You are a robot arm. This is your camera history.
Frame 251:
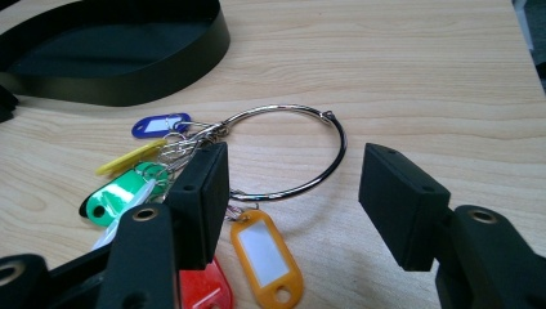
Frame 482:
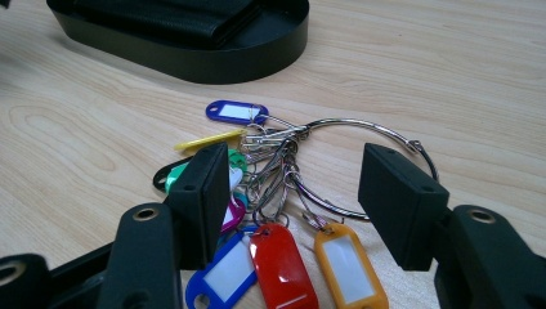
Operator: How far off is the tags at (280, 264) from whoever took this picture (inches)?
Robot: roughly 4.9 in
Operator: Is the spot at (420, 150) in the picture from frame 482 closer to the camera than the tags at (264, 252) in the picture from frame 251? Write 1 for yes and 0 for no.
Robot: 0
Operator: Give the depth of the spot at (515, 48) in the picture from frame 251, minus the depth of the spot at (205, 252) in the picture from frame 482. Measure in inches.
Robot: 4.5 in
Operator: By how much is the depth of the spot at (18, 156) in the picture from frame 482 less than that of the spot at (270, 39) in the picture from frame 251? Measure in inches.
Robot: 2.9 in
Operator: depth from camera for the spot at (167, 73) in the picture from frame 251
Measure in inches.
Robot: roughly 8.6 in
